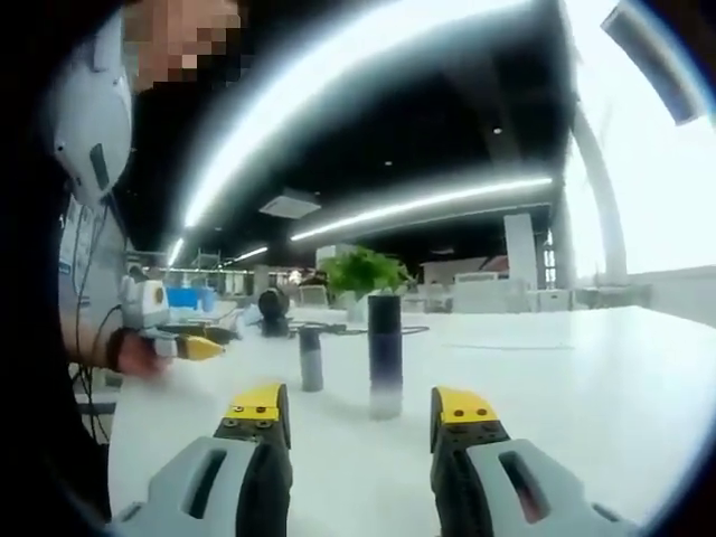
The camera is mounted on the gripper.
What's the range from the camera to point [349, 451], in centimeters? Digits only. 15.3
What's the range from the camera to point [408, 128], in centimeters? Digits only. 222.8
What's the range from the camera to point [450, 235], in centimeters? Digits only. 494.6
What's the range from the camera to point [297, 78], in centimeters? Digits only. 142.3
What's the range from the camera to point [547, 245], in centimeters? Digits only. 400.1
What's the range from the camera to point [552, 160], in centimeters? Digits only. 233.4
